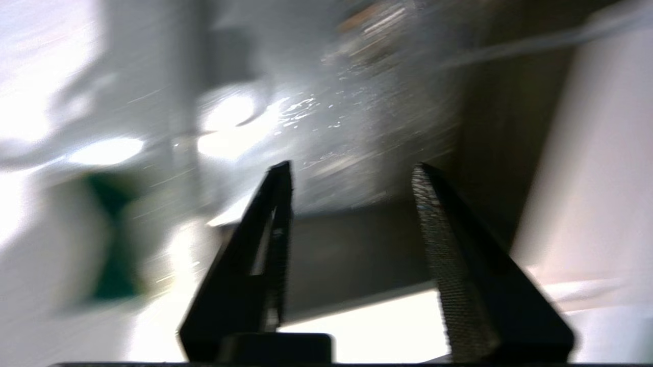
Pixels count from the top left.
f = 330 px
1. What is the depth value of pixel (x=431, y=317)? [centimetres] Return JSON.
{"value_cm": 36.9}
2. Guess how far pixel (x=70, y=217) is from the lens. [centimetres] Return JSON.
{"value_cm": 21.6}
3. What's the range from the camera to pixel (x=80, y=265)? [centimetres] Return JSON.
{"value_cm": 22.4}
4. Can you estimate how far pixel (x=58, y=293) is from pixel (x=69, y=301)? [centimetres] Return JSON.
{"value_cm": 0.9}
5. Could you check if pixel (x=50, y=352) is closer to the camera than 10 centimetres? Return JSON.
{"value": false}
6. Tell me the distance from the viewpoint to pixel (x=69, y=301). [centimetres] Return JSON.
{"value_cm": 22.7}
